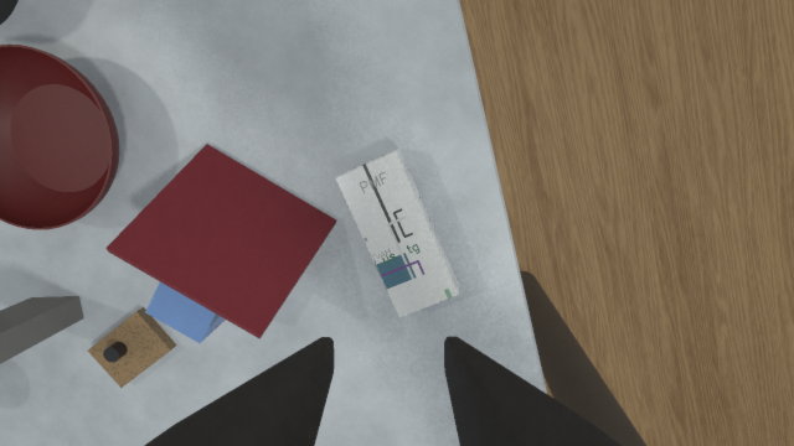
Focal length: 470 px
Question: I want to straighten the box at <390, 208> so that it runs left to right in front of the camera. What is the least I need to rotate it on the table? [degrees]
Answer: 66

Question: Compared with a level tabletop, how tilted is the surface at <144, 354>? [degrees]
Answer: 0

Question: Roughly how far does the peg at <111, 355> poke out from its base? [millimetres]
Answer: 11

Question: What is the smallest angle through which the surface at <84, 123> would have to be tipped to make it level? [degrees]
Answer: 0

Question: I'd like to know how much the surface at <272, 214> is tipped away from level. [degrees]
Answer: 44

